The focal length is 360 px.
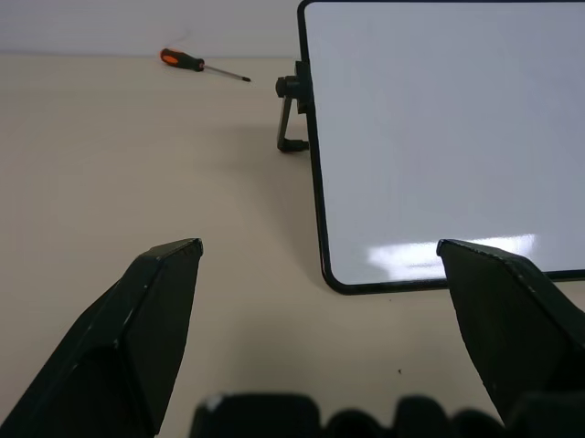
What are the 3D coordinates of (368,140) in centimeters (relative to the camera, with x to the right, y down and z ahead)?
(4.6, -5.0, 21.8)

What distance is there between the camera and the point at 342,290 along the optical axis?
192 millimetres

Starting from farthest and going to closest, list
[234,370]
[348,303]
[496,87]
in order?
[496,87] → [348,303] → [234,370]

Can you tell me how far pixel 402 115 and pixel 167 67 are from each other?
15.81 inches

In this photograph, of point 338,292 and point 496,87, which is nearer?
point 338,292

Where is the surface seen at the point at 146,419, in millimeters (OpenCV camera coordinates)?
(-28, 37, 67)

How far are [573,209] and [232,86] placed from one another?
0.381 meters

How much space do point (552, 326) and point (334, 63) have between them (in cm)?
21.0

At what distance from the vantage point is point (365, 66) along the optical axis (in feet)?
0.762

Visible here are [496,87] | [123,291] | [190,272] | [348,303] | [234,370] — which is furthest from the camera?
[496,87]

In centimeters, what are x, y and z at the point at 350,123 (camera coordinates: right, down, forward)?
(3.5, -6.1, 22.0)

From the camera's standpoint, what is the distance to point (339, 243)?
19.8cm

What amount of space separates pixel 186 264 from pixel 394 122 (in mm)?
176

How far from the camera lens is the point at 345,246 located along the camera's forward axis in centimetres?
19.8

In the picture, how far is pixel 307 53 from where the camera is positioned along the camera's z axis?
231mm

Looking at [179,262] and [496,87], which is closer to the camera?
[179,262]

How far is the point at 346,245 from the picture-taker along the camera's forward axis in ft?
0.649

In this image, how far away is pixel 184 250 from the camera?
8.7 cm

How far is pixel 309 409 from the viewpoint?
4.9 cm

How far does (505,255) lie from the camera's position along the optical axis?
0.079 metres

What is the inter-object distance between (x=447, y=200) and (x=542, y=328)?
0.156 meters

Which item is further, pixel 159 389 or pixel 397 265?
pixel 397 265

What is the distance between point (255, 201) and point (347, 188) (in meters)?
0.077
